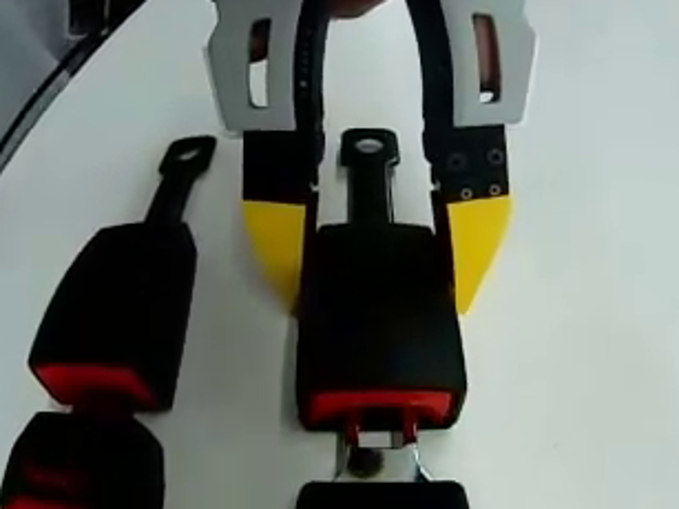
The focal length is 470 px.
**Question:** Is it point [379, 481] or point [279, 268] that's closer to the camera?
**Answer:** point [379, 481]

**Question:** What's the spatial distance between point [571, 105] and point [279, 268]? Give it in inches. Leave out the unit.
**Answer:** 9.7

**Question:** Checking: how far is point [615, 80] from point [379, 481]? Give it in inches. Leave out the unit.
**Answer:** 13.9

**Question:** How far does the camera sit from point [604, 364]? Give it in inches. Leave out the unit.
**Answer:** 6.6

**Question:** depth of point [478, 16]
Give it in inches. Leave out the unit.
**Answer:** 4.8

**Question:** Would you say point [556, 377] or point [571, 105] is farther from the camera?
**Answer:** point [571, 105]

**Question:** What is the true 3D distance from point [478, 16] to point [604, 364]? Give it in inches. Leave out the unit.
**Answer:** 5.5

